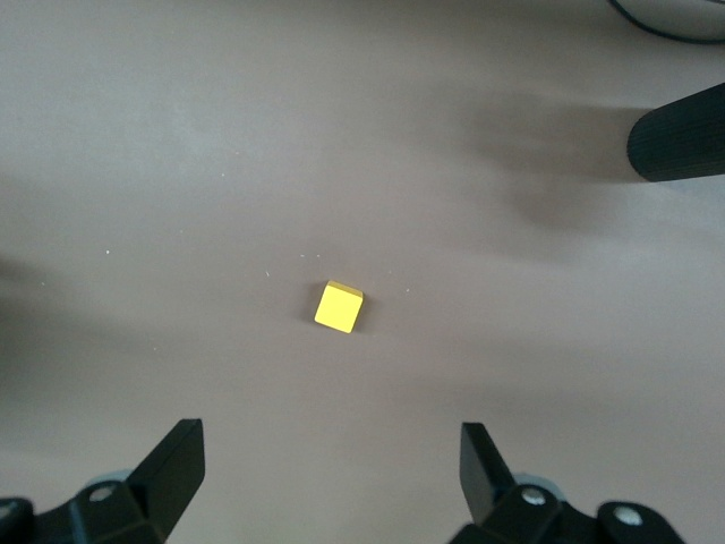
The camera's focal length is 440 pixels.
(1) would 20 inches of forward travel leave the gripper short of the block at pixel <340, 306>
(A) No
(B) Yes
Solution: A
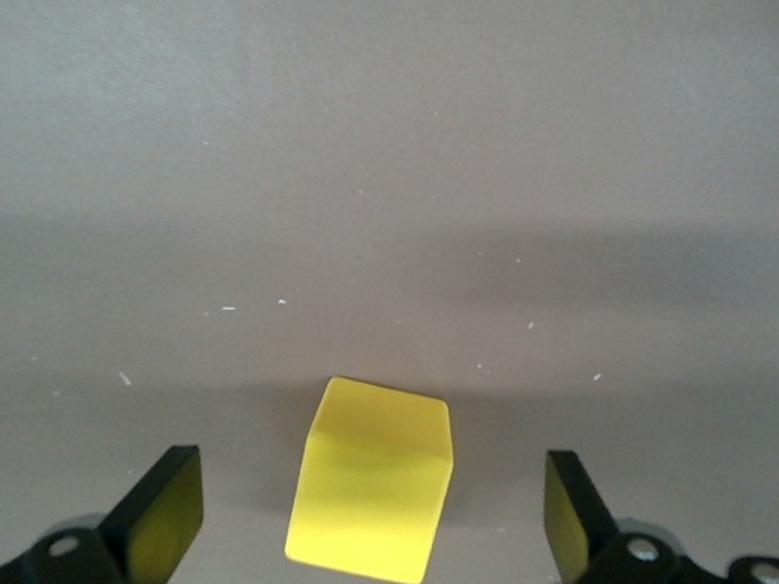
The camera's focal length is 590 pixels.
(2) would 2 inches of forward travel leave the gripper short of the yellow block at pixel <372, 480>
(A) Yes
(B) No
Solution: B
